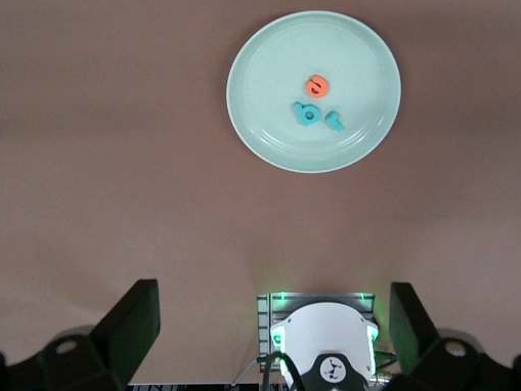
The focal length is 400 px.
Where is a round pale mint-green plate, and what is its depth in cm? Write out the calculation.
Position in the image: (303, 45)
Edges: (227, 92), (399, 92)
Size in the image = 399 - 227 = 172 px
Real size ~ 19.5 cm
Distance = focal length * real size / size in the image = 400 * 19.5 / 172 = 45.3 cm
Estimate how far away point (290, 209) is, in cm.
56.5
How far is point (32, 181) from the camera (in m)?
0.528
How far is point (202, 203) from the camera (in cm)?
55.5
